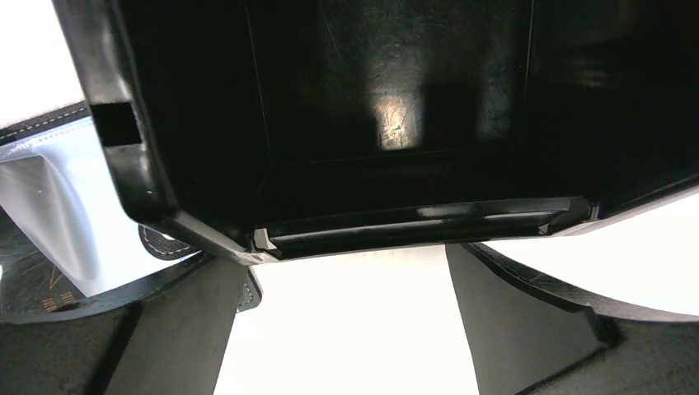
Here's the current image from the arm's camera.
Operator: I'd like the distance from the camera to point (72, 169). In centimetres, please. Number only.
Robot: 13.1
Operator: From the camera, how far is point (519, 270) (centimetres)? Number only.
Robot: 9.9
Operator: distance from camera to point (638, 235) (centimetres)? Number only.
Robot: 15.2
Operator: If I'm looking through this camera, how far away is point (545, 119) (centimetres)? Number only.
Robot: 11.9
Operator: Range to point (25, 128) (centimetres)? Number only.
Robot: 12.5
